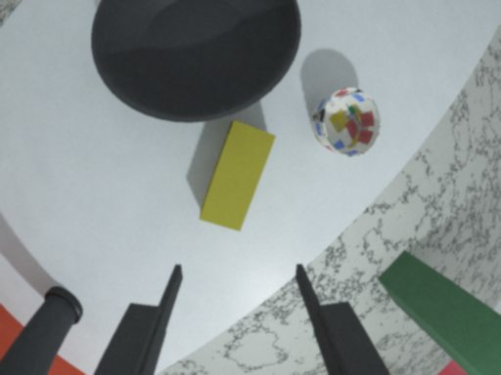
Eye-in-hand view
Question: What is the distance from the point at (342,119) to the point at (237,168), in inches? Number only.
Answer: 7.7

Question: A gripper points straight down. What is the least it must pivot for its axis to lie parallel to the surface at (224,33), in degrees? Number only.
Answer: 90

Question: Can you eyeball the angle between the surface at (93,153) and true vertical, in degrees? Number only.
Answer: 90

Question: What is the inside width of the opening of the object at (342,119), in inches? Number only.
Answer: 3.8

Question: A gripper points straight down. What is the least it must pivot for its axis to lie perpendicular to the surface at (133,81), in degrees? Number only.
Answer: 51

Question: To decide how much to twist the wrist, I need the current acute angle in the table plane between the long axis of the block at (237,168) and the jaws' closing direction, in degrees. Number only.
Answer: 70

